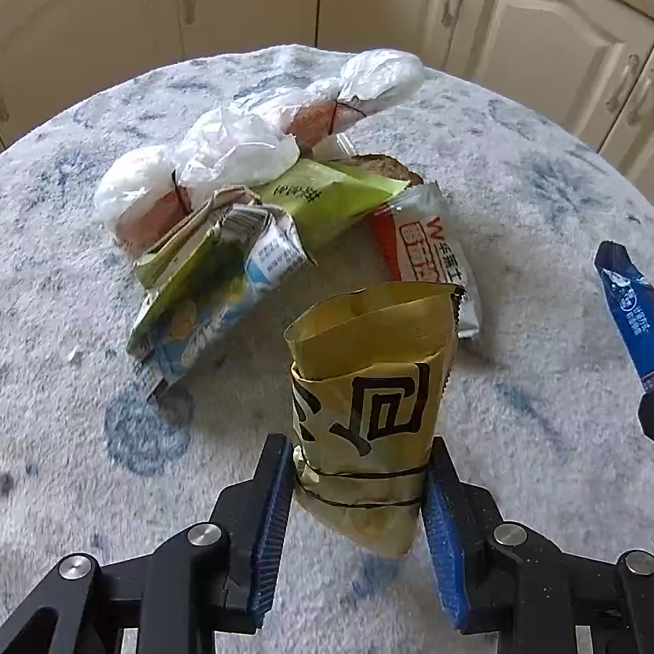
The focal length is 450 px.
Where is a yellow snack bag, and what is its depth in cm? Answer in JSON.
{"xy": [369, 388], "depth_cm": 9.6}
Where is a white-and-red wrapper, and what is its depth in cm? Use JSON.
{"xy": [427, 251], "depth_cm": 18.9}
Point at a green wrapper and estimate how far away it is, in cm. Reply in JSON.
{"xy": [328, 197], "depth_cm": 17.7}
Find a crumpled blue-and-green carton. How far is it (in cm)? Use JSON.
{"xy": [213, 280], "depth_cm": 15.3}
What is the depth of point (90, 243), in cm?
19.9
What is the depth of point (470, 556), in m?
0.075
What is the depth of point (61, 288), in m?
0.184
